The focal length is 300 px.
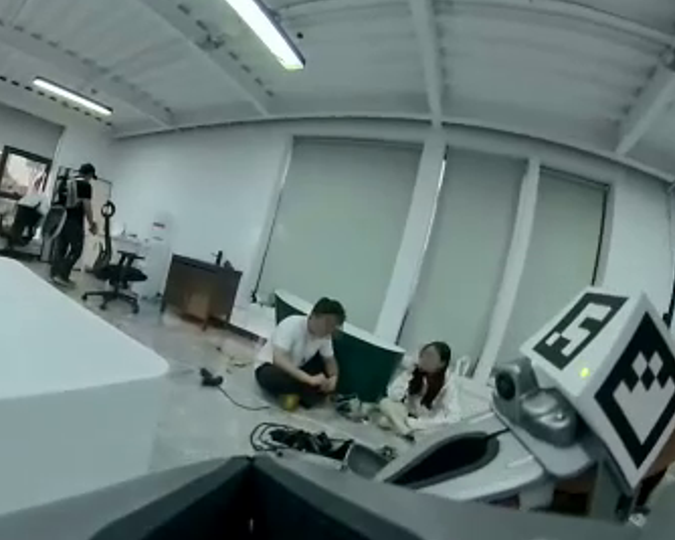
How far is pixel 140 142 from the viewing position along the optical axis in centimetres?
430.4

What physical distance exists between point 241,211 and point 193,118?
5.488ft

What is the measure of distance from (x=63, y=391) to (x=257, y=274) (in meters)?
3.162

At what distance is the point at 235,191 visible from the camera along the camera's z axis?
11.766 feet

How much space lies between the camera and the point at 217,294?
3.082m

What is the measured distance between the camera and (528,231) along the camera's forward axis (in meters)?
2.624

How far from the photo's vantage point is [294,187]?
3508 mm

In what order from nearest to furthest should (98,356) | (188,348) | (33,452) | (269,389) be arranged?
(33,452), (98,356), (269,389), (188,348)

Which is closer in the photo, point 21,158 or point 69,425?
point 69,425

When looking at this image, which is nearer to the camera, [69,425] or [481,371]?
[69,425]

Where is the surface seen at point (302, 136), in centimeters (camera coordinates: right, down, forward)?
(-35.7, -155.9, 347.5)

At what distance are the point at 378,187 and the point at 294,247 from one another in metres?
1.109

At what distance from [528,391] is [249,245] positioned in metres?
3.460

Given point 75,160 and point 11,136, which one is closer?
point 11,136

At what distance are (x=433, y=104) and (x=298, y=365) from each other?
2454 mm

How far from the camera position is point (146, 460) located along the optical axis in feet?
1.671

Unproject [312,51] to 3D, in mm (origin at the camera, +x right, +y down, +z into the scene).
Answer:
(-123, -1931, 2482)

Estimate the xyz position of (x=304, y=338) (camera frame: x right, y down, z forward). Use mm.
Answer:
(-217, 468, 2037)

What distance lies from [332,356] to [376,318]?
3.266 feet

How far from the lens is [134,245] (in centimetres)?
366.0

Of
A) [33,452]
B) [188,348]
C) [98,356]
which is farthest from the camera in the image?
[188,348]

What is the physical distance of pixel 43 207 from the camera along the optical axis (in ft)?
10.530

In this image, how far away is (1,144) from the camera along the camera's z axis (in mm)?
2678
